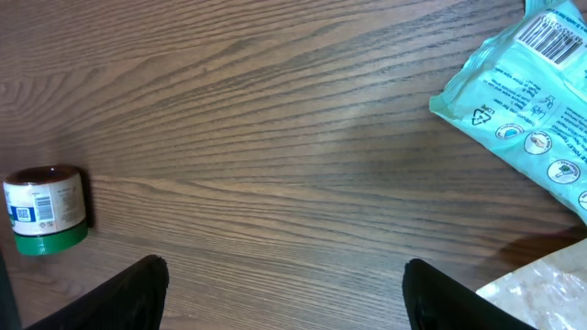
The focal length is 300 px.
In terms of distance to the camera, between the teal packet at (532, 102) and the spot at pixel (451, 179) the larger belongs to the spot at pixel (451, 179).
A straight line from the spot at pixel (199, 176) to the teal packet at (532, 102) would be 0.254m long.
The camera's distance to the spot at pixel (199, 176) is greater than its distance to the spot at pixel (510, 134) by 0.124m.
